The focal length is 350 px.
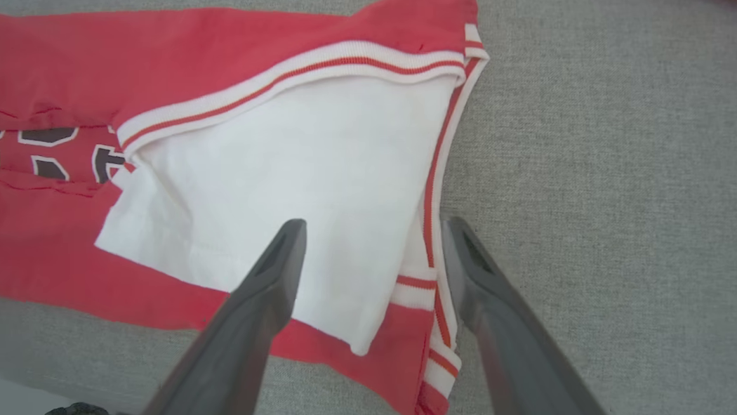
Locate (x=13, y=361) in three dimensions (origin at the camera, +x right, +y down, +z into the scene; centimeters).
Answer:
(-18.8, 8.2, 18.1)

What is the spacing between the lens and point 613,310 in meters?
0.141

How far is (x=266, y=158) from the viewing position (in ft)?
0.490

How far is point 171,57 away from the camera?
172 millimetres

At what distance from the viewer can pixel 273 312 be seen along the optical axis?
0.082 meters

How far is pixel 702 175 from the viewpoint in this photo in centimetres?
14.3

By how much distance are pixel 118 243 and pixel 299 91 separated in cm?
9.5

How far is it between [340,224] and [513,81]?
0.107m

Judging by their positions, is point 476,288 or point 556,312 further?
point 556,312

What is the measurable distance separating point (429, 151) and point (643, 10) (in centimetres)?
13.4

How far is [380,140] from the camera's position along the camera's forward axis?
0.473 feet

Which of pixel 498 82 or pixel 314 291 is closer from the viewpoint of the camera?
pixel 314 291

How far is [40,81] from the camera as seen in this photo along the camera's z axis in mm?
191

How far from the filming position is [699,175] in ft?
0.468

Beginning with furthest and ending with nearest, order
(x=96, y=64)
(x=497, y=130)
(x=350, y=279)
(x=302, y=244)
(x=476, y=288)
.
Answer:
1. (x=96, y=64)
2. (x=497, y=130)
3. (x=350, y=279)
4. (x=302, y=244)
5. (x=476, y=288)

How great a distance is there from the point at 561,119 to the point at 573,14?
0.057 metres

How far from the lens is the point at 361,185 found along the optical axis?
14.3 centimetres

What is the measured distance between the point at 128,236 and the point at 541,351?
0.150 meters

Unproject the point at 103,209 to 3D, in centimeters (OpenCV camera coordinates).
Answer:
(-12.9, 0.1, 17.2)

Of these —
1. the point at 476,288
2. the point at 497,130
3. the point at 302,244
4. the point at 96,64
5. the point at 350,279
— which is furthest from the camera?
the point at 96,64

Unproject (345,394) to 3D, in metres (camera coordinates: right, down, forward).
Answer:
(-0.010, 0.085, 0.154)

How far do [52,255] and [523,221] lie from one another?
23.0 centimetres
